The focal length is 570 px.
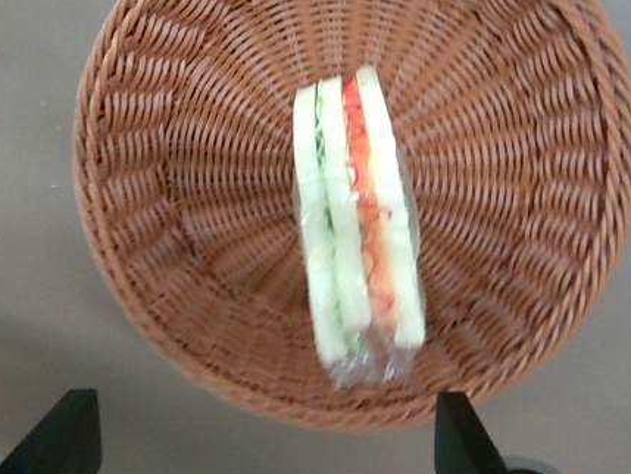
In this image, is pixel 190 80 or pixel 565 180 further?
pixel 190 80

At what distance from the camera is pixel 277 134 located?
330 millimetres

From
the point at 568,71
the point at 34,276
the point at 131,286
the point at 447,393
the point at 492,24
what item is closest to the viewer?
the point at 447,393

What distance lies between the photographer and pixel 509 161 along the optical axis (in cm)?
32.2

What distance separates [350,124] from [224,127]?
9.7 cm

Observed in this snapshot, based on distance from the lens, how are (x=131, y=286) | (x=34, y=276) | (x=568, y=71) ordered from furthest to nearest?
1. (x=34, y=276)
2. (x=131, y=286)
3. (x=568, y=71)

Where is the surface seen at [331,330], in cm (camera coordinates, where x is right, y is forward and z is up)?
(0.7, 24.6, -4.0)

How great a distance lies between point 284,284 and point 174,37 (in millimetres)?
159

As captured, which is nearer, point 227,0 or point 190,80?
point 227,0

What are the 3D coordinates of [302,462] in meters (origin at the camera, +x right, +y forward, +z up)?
(-0.010, 0.411, -0.160)

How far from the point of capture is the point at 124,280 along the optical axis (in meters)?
0.324

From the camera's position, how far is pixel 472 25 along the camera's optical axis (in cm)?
30.8

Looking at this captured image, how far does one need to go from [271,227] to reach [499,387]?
6.30 inches

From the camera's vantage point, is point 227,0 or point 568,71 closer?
point 568,71

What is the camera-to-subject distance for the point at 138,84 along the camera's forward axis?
0.313 metres

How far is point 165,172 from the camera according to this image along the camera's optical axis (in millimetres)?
350

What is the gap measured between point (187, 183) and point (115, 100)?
6.6 centimetres

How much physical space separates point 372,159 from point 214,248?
138 mm

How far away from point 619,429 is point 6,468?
385 mm

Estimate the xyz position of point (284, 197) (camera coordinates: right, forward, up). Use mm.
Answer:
(-19, 342, 24)

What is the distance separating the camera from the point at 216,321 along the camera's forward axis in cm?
35.4

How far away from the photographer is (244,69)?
326 millimetres

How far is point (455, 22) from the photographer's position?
1.007 feet
